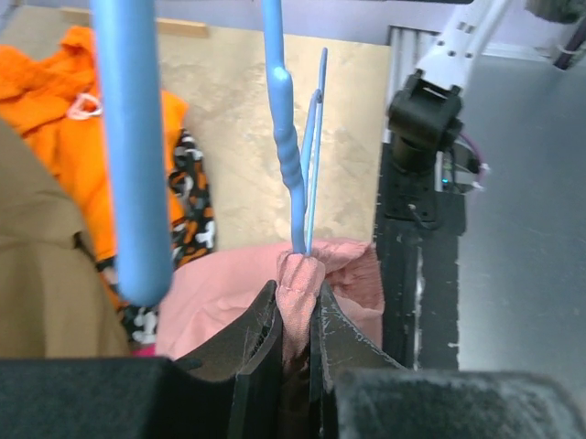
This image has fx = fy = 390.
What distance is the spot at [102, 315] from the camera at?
~42.5 centimeters
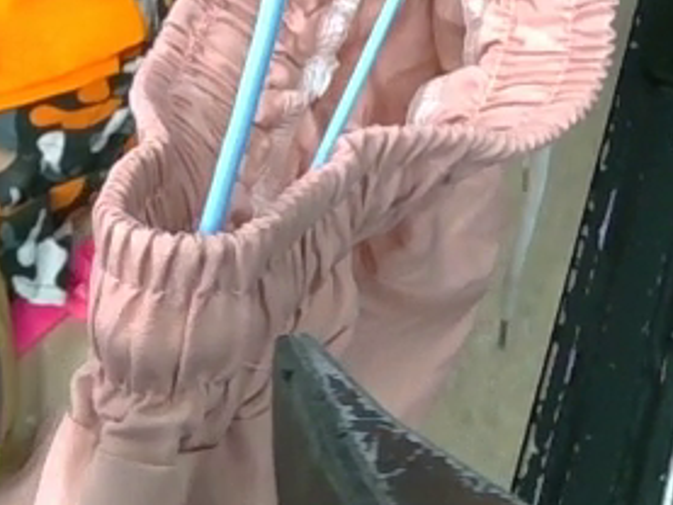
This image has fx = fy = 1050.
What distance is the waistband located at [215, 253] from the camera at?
~16.1 centimeters
